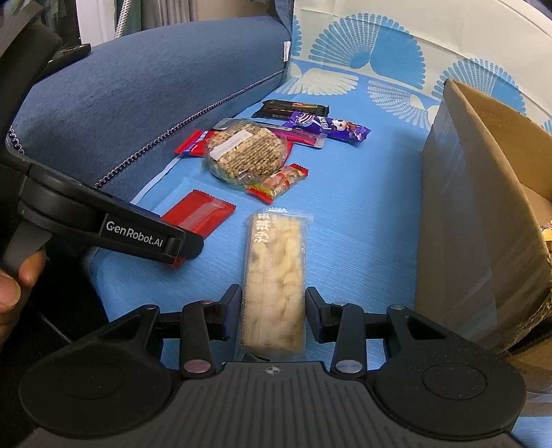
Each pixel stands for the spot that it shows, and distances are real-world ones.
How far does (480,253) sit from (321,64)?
23.07 inches

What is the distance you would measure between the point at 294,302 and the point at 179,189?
18.7 centimetres

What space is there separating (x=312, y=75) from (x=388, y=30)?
222 millimetres

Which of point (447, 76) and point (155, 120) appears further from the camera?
point (447, 76)

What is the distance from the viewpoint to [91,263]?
200 mm

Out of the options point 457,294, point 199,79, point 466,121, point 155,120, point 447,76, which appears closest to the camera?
point 457,294

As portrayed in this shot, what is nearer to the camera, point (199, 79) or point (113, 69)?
point (113, 69)

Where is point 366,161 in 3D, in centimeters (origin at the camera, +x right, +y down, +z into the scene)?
(12.1, -8.9, 31.3)

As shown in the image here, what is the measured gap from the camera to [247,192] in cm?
25.8

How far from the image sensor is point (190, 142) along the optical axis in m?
0.323

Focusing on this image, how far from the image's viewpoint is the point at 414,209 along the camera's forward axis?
0.840 ft

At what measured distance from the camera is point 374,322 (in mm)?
85

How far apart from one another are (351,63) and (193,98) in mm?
406

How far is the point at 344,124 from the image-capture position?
325 millimetres

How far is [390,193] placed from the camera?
271 millimetres

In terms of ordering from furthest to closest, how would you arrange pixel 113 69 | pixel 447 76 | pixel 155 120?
pixel 447 76 → pixel 155 120 → pixel 113 69

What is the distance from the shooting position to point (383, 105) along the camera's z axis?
461mm

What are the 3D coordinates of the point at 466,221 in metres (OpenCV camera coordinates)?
(0.120, -0.005, 0.127)

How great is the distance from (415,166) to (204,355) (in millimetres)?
354

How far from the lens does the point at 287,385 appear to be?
51mm

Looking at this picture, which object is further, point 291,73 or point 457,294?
point 291,73

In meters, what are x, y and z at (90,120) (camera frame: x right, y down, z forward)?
(-0.171, -0.103, 0.179)

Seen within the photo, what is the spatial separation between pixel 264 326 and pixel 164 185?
8.51 inches
